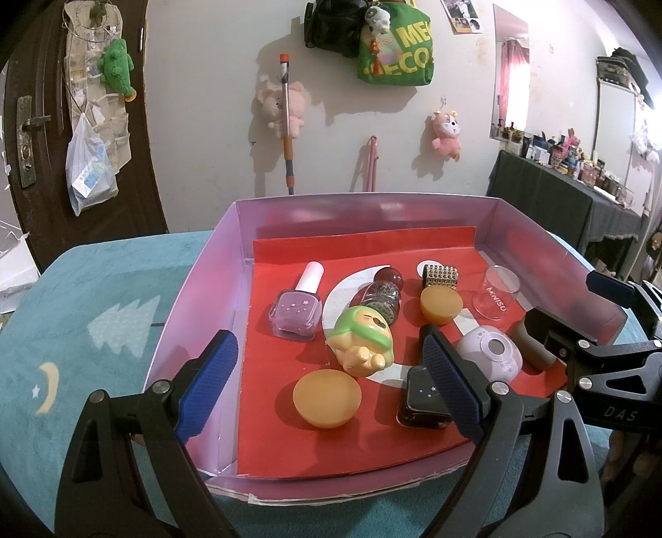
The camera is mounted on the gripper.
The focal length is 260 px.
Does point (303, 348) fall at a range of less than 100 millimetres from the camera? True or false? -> False
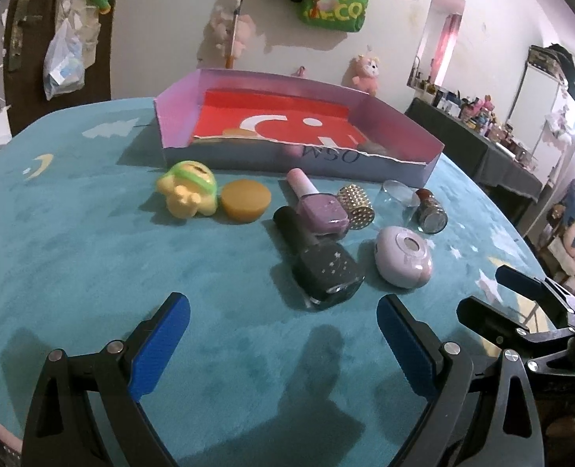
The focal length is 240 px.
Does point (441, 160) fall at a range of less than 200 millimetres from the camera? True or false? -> False
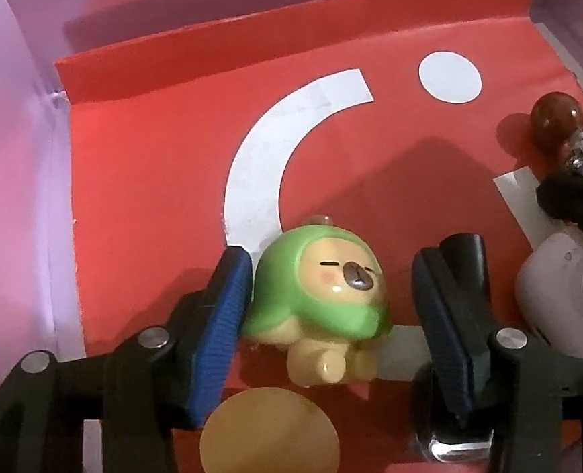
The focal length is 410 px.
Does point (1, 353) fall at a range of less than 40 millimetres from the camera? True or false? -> False
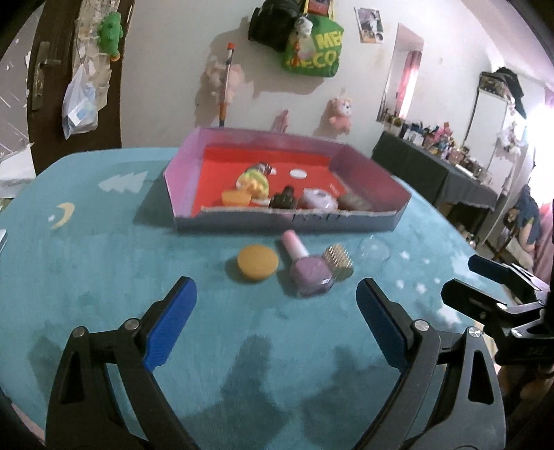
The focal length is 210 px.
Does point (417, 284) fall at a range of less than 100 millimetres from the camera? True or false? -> False
